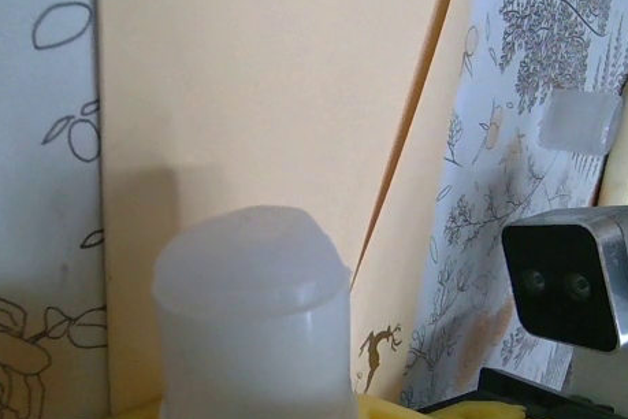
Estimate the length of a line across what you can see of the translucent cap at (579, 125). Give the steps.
Real span ≈ 2.5 cm
Endpoints: (575, 152), (585, 91)
Apparent span = √((585 − 575)² + (152 − 91)²) = 62 px
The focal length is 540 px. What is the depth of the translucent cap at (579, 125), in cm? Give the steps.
Distance from the camera = focal length × real span / apparent span = 540 × 2.5 / 62 = 21.8 cm
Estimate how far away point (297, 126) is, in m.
0.098
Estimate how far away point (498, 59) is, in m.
0.168
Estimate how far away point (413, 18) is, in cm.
11.9
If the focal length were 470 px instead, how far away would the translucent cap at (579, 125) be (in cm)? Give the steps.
Distance from the camera = focal length × real span / apparent span = 470 × 2.5 / 62 = 19.0 cm
